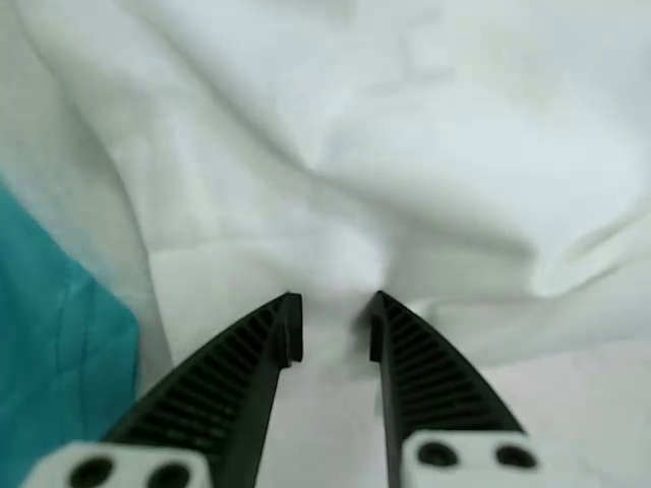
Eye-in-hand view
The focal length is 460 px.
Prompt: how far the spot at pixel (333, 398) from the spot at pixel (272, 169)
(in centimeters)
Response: 7.1 centimeters

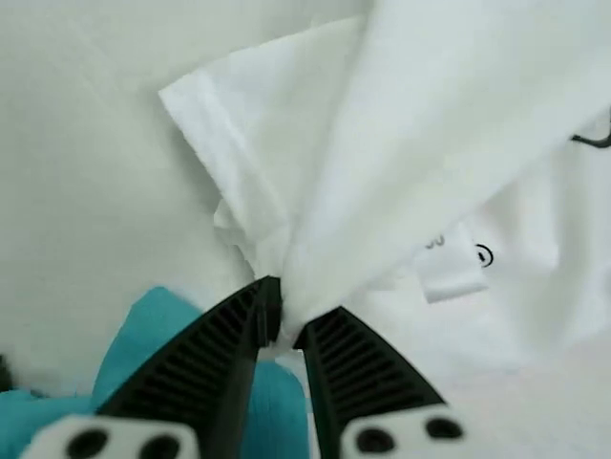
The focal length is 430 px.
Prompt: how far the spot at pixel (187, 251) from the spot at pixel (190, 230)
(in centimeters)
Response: 1.1 centimeters

